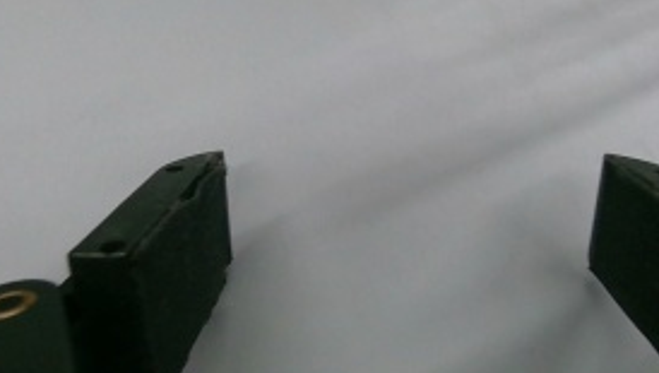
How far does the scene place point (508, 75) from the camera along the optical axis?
125 millimetres

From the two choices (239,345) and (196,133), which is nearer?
(239,345)

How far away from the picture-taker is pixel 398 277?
10.5 cm

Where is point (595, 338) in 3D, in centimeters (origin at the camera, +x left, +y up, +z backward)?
(-5.1, -2.9, -9.8)

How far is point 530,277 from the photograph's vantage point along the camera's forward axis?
0.339 feet

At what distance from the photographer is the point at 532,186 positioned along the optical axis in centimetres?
11.2

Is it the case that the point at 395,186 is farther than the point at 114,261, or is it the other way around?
the point at 395,186

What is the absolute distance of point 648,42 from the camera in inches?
5.03

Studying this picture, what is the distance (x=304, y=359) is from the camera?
0.324 feet

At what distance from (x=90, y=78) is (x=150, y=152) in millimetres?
28

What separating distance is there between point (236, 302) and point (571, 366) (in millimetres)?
64

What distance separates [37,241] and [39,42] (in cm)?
5.5

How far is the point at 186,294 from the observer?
0.252 feet

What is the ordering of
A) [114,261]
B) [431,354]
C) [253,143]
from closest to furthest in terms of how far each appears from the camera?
1. [114,261]
2. [431,354]
3. [253,143]

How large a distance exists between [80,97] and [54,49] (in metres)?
0.02

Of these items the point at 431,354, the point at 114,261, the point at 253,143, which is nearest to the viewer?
the point at 114,261

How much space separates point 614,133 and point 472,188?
0.04 metres

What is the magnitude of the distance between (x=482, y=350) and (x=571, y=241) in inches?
1.18

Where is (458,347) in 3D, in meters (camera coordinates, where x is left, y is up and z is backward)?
(-0.024, -0.030, -0.098)

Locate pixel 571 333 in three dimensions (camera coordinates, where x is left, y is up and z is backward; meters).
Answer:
(-0.046, -0.028, -0.099)

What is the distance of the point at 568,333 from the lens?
0.323 feet

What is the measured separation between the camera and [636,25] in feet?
0.43

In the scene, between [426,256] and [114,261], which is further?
[426,256]
